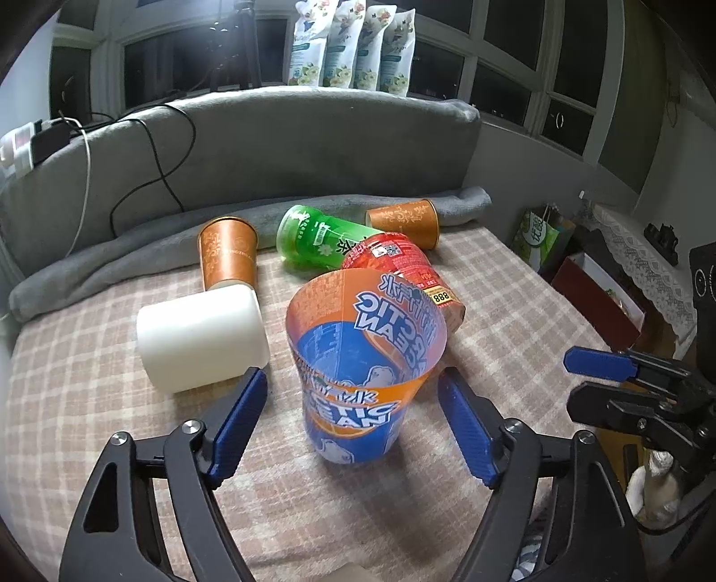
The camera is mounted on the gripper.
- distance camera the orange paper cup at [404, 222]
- 32.4 centimeters
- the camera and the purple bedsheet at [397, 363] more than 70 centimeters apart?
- Not in view
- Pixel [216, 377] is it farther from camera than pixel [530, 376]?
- No
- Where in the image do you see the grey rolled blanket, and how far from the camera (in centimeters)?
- [134, 250], 26.5 centimeters
